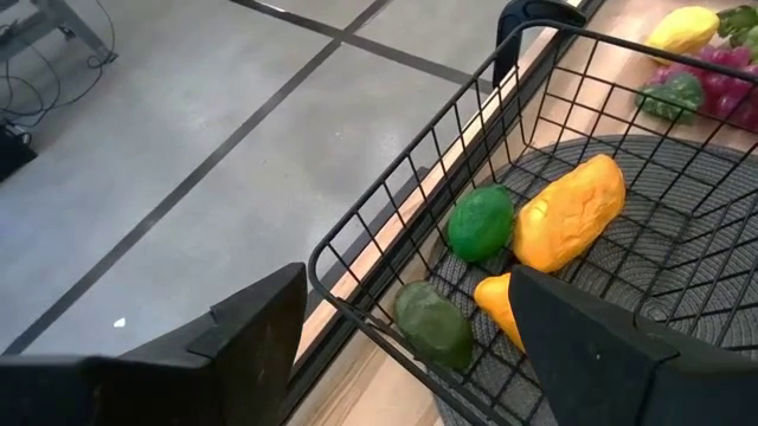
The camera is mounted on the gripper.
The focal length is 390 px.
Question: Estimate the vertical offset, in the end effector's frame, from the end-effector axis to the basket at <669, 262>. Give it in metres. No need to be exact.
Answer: 0.09 metres down

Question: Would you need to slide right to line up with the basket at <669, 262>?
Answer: yes

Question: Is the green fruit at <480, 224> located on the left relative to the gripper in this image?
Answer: no

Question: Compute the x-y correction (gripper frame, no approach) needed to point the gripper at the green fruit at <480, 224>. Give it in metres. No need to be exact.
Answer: 0.07 metres to the right; 0.06 metres down

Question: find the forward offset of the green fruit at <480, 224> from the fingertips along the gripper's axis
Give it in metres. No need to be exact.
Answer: approximately 0.20 metres

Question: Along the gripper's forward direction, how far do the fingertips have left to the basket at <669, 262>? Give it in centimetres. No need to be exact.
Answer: approximately 19 centimetres

